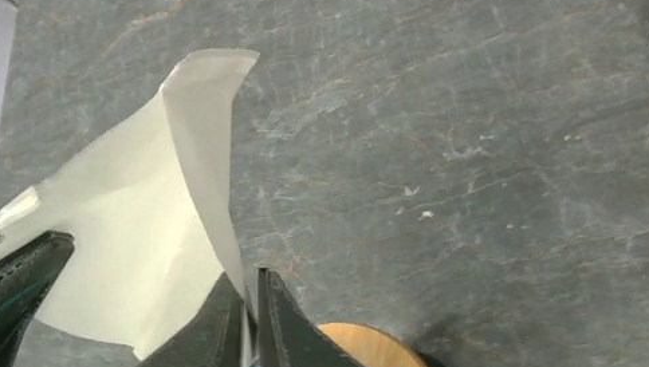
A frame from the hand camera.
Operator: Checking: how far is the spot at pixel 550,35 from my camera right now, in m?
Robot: 0.481 meters
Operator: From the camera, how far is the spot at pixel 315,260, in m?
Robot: 0.520 meters
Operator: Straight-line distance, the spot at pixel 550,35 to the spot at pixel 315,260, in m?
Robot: 0.263 meters
